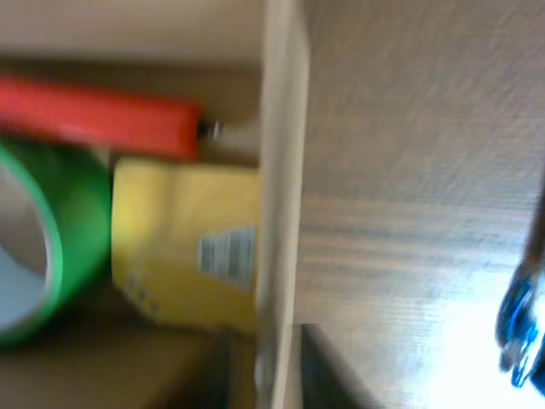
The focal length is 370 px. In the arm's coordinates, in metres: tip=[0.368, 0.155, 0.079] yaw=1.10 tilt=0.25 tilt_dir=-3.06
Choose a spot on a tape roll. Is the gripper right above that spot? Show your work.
Tape roll: at (8, 198)
Where the gripper would land: (290, 240)
Offset right in the picture ≈ -0.146 m
Offset up in the picture ≈ 0.016 m
Picture right, in the arm's axes = (cos(yaw), sin(yaw)) = (cos(1.10), sin(1.10)) = (0.454, 0.891)
Picture up, in the arm's axes = (-sin(yaw), cos(yaw)) = (-0.891, 0.454)
Move = offset right * picture right + offset up * picture up = -0.146 * (0.454, 0.891) + 0.016 * (-0.891, 0.454) = (-0.081, -0.123) m
New position = tip + move = (0.368, 0.155) + (-0.081, -0.123) = (0.287, 0.032) m
Distance to move = sqrt((-0.081)^2 + (-0.123)^2) = 0.147 m
Lined up (within 0.02 m)? 0.147 >= 0.02, so no
